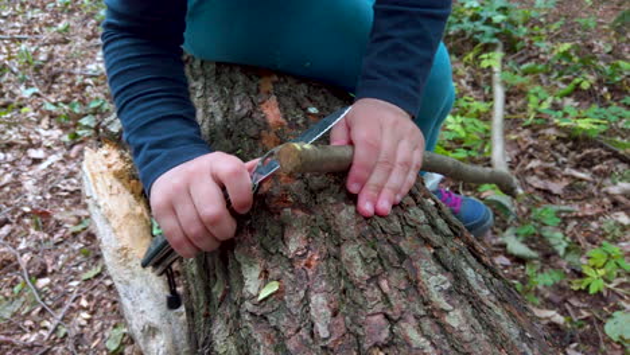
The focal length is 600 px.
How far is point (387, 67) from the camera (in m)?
0.67
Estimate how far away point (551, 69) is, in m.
1.45
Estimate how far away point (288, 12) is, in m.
0.73
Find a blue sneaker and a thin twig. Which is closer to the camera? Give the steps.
Blue sneaker: at (467, 211), depth ≈ 100.4 cm
Thin twig: at (498, 113), depth ≈ 128.4 cm
Comparison: 100.4 < 128.4
Answer: blue sneaker
